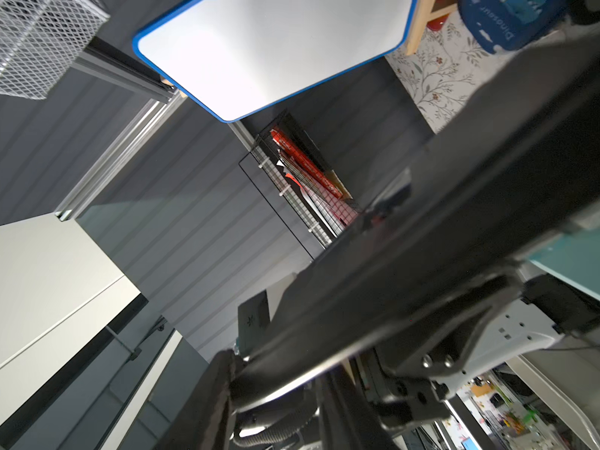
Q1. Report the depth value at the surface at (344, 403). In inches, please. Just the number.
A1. 2.7

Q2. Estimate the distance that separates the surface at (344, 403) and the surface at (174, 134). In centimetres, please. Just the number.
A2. 72.5

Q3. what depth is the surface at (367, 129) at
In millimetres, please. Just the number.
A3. 664

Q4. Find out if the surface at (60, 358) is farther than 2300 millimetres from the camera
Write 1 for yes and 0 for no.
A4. 0

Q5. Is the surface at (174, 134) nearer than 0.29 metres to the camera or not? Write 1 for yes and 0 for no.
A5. 0

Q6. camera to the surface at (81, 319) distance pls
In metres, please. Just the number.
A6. 1.501

